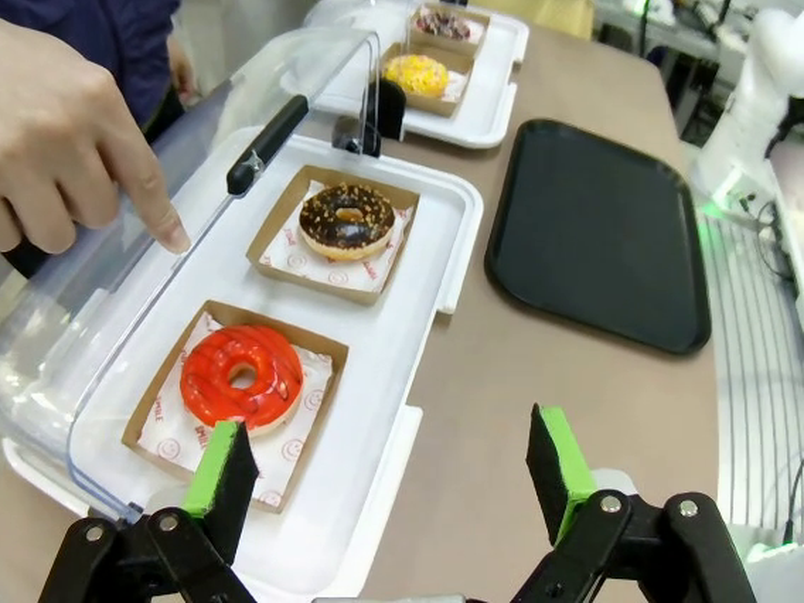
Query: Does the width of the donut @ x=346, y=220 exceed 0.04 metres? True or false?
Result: true
